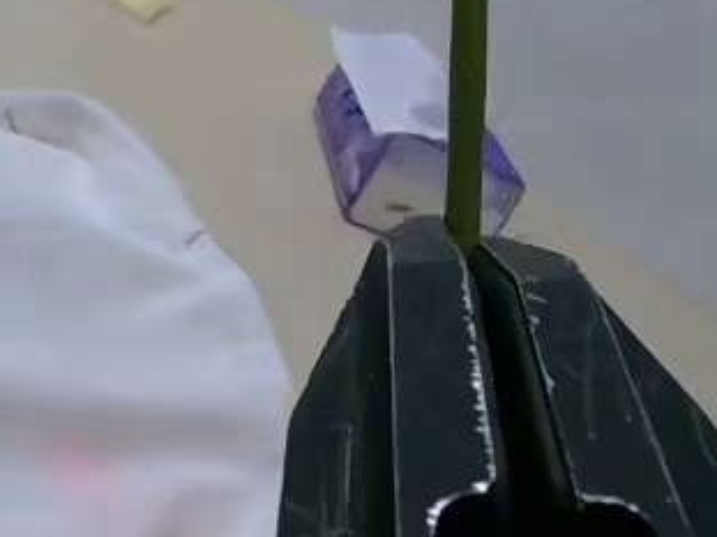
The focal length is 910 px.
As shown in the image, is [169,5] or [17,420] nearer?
[17,420]

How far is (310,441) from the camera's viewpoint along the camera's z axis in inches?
2.61

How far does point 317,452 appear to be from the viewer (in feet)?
0.214

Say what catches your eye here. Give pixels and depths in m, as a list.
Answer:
- tissue box [404,150]: 0.460 m

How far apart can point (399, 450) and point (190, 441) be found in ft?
0.760

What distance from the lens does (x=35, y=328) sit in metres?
0.293

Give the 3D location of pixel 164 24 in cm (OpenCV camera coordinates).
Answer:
(-11.8, -14.9, 55.0)

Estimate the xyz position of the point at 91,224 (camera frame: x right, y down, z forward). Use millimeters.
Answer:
(-97, -16, 335)

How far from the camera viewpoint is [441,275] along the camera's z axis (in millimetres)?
77

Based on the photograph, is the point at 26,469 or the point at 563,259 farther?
the point at 26,469

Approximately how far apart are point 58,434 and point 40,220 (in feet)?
0.280

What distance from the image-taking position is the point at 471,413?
64 millimetres

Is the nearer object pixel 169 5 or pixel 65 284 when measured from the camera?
pixel 65 284

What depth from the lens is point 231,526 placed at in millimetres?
260

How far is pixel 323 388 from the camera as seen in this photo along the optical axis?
7.0 centimetres

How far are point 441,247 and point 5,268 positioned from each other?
0.834 ft

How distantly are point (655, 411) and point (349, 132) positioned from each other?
0.429 metres

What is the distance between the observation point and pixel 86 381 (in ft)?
0.940
